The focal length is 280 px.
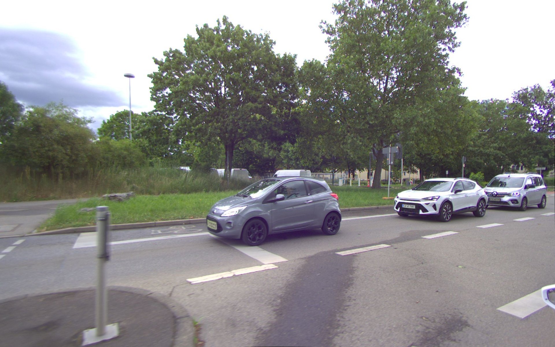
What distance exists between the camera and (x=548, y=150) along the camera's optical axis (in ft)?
134

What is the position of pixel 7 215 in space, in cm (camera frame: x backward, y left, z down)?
(-840, 802, 113)

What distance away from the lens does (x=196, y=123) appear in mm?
22445

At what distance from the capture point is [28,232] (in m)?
6.78

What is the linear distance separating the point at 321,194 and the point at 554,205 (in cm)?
1460

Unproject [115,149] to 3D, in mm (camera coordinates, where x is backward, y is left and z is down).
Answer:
(-17097, 9839, -1528)

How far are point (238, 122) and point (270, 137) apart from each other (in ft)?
9.57

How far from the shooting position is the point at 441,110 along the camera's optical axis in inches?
786

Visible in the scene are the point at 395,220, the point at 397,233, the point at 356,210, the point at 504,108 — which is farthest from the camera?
the point at 504,108

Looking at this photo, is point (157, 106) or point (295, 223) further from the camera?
point (157, 106)

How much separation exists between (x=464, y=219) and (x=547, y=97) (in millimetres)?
51264

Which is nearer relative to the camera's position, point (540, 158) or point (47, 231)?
point (47, 231)

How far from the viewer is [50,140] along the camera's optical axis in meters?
13.3

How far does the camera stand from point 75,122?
14.8m

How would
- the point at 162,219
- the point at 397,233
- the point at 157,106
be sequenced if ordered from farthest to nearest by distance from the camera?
the point at 157,106 > the point at 162,219 > the point at 397,233

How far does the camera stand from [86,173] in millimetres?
14788

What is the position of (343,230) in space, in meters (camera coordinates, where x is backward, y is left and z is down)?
(-7.73, -1.73, 1.42)

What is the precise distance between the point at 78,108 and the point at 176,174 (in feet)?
21.2

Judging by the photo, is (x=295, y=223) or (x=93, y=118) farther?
(x=93, y=118)

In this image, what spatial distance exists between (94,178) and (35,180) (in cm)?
230

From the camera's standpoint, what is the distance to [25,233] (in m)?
6.82

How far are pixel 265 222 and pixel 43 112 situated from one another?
14.2m

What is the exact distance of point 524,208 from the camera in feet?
43.9
